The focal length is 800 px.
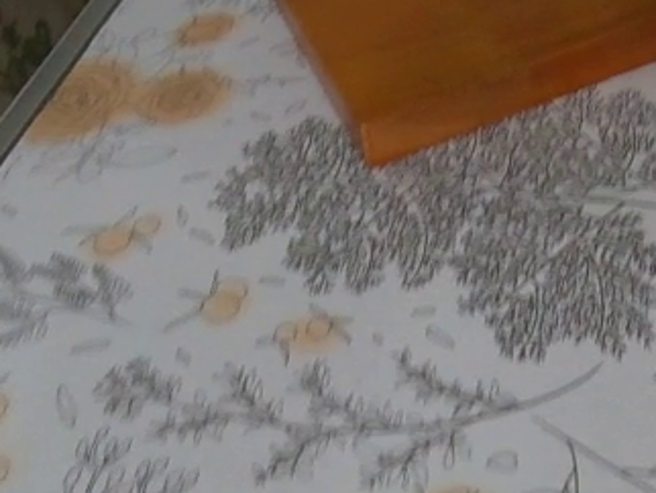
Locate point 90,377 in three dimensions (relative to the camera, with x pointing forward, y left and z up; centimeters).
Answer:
(22.3, 6.4, -3.6)

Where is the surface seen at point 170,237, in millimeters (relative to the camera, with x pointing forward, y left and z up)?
(252, 47, 2)

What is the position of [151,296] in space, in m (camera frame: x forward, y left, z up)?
(0.238, 0.050, -0.015)

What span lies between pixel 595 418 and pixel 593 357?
17 millimetres

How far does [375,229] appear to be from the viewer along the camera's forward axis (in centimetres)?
23.5

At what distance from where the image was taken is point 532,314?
203 millimetres

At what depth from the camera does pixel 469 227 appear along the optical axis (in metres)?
0.228

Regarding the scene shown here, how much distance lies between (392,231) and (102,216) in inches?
3.74

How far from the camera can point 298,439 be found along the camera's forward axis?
0.196 metres

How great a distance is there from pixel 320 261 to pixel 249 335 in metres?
0.030

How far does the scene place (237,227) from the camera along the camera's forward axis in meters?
0.248

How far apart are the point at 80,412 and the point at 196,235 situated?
0.063m

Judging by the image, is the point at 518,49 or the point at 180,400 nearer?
the point at 180,400

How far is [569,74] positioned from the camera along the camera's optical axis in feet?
0.819

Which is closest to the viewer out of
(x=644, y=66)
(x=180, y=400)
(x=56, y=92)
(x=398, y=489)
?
(x=398, y=489)

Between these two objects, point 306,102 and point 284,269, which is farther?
point 306,102

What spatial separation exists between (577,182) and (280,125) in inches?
4.02

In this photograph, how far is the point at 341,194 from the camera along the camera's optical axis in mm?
248

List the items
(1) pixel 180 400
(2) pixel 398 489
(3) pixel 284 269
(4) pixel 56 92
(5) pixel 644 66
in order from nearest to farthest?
(2) pixel 398 489 → (1) pixel 180 400 → (3) pixel 284 269 → (5) pixel 644 66 → (4) pixel 56 92

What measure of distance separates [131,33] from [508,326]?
0.673 feet

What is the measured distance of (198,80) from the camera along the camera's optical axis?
0.301 meters

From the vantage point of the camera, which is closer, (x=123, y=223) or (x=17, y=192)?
(x=123, y=223)

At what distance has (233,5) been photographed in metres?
0.329
